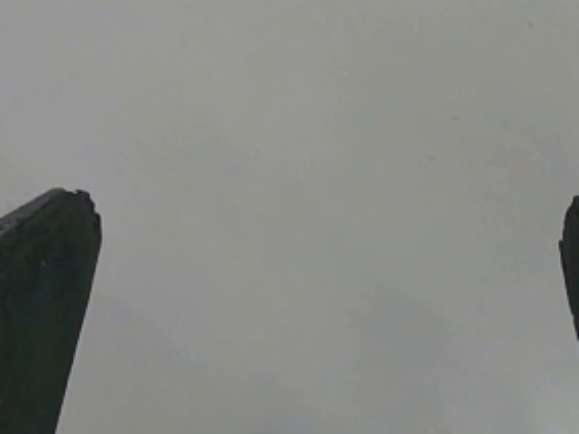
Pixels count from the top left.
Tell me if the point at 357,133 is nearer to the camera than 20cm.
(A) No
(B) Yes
A
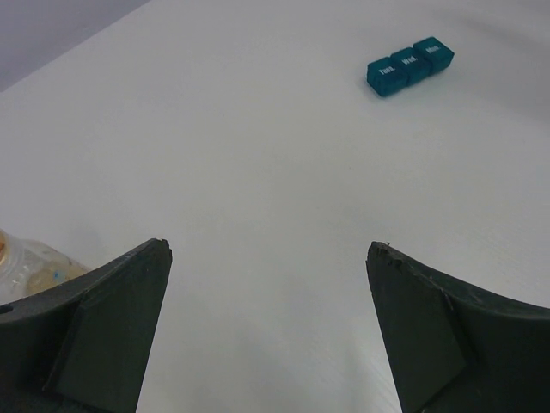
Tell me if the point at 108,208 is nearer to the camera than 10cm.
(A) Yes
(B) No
B
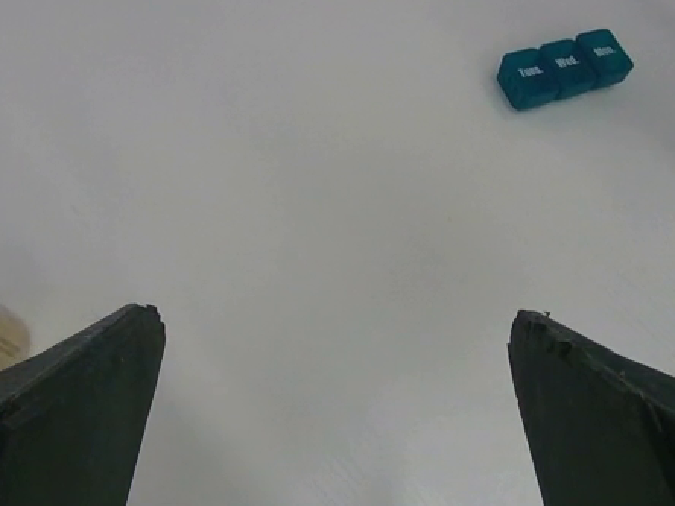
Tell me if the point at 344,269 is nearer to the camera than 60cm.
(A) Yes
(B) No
A
